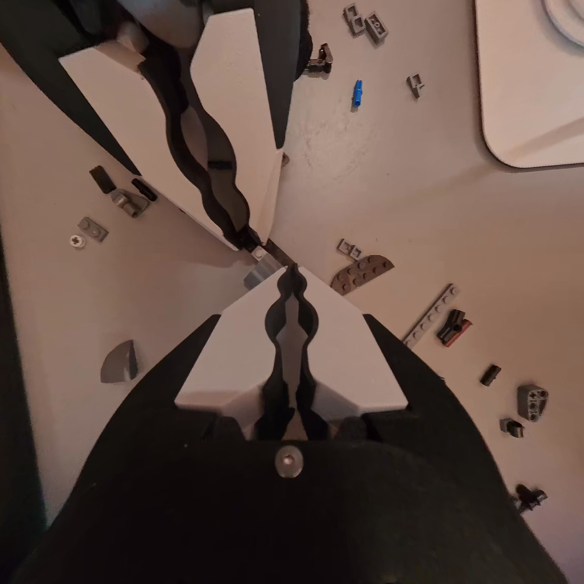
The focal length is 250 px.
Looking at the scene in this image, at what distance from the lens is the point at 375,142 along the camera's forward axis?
0.549 feet

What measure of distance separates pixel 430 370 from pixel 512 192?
178mm

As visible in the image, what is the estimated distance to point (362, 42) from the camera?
0.164m

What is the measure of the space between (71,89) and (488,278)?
243mm

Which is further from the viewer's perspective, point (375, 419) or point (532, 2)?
point (532, 2)

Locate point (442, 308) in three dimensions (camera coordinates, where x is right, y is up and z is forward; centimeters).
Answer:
(10.4, -1.1, 16.9)

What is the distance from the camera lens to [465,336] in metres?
0.176

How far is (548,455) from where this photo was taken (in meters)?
0.182

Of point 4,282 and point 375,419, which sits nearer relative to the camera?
point 375,419

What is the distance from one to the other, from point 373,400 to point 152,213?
0.170 meters

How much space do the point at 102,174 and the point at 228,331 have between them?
15.0cm

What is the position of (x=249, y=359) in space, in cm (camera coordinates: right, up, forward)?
(-1.3, -2.1, 7.6)

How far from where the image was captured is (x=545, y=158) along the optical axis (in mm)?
169

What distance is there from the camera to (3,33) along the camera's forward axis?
2.92 inches

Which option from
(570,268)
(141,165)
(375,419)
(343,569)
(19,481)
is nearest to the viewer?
(343,569)

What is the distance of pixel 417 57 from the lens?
0.166 metres

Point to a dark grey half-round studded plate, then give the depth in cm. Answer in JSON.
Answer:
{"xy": [362, 273], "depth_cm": 16.8}

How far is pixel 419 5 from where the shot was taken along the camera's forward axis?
164 millimetres

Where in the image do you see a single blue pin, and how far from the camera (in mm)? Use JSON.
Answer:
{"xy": [357, 91], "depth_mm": 160}
